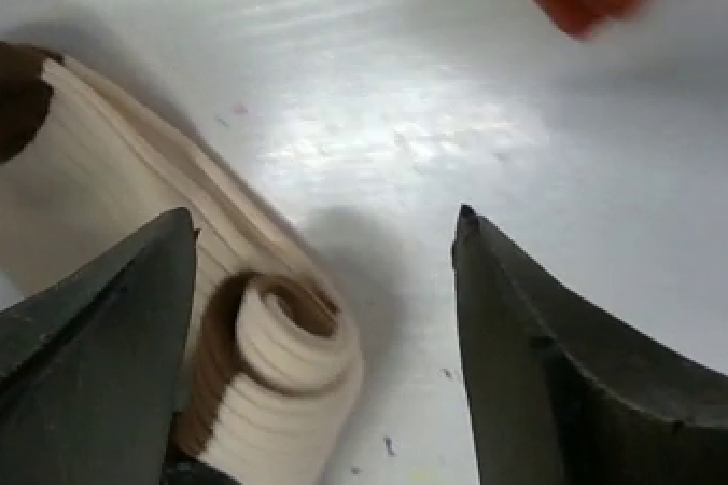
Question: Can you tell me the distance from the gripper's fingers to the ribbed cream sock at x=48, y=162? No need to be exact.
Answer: approx 12 cm

